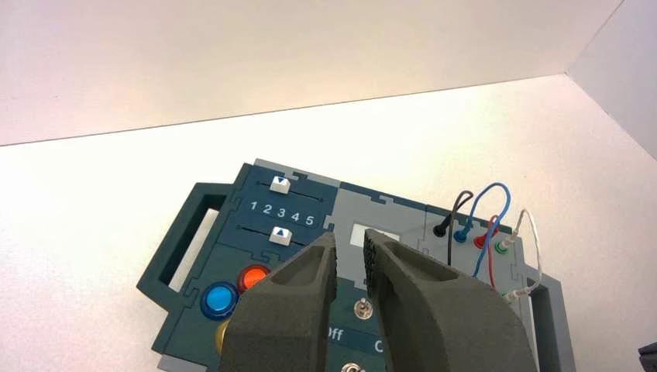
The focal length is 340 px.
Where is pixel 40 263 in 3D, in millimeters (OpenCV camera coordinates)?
(-306, 80, 352)

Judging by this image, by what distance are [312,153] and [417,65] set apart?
0.801ft

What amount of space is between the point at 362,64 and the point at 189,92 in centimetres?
25.9

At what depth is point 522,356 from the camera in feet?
0.228

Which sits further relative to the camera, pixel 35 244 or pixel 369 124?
pixel 369 124

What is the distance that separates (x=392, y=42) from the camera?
0.507m

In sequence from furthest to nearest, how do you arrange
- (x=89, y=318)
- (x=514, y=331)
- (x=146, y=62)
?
(x=146, y=62) → (x=89, y=318) → (x=514, y=331)

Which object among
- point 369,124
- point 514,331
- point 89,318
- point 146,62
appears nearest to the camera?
point 514,331

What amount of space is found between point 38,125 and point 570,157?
776 mm

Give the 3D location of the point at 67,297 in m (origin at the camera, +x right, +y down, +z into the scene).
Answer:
(-0.264, 0.111, 0.336)

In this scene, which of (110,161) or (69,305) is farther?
(110,161)

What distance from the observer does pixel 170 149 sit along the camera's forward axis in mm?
461

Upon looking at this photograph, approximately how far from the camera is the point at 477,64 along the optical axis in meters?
0.596

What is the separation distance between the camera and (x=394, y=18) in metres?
0.477

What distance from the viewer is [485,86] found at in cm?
63.3

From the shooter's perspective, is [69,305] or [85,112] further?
[85,112]

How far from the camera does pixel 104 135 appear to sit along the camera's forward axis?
460 millimetres

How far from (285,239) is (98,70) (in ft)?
1.036

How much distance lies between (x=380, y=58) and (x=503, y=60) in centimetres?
25.3

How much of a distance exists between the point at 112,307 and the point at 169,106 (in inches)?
10.58

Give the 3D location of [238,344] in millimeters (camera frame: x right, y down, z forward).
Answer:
(-19, 32, 69)

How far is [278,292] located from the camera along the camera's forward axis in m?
0.083

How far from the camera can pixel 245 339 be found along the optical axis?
0.069 meters
